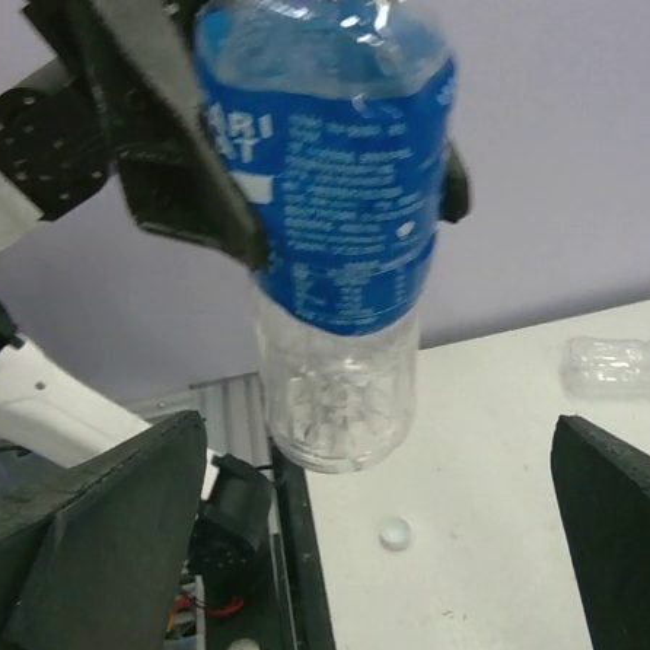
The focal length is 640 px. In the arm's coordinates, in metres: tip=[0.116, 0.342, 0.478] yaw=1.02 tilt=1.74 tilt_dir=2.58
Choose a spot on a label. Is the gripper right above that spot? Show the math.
Label: pixel (337, 161)
Where the gripper would land: below the image
Gap right in the image ~ -0.004 m
Gap up in the image ~ 0.030 m
Image right, in the arm's axes = (cos(yaw), sin(yaw)) = (cos(1.02), sin(1.02)) = (0.523, 0.852)
Image up, in the arm's axes = (-sin(yaw), cos(yaw)) = (-0.852, 0.523)
Move = gap right * image right + gap up * image up = -0.004 * (0.523, 0.852) + 0.030 * (-0.852, 0.523) = (-0.028, 0.012) m
Target = tip + move = (0.116, 0.342) + (-0.028, 0.012) = (0.088, 0.354) m
Length of the move = sqrt((-0.028)**2 + 0.012**2) = 0.030 m
Lined up (within 0.02 m)? 0.030 >= 0.02, so no
